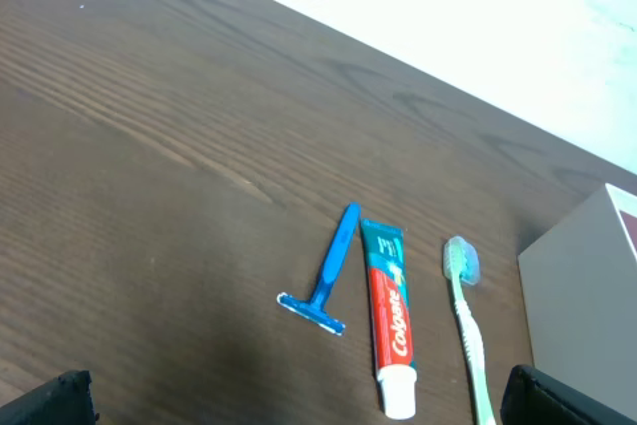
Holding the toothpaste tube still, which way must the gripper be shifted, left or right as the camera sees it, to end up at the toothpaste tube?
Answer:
right
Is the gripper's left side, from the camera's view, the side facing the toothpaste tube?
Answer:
no
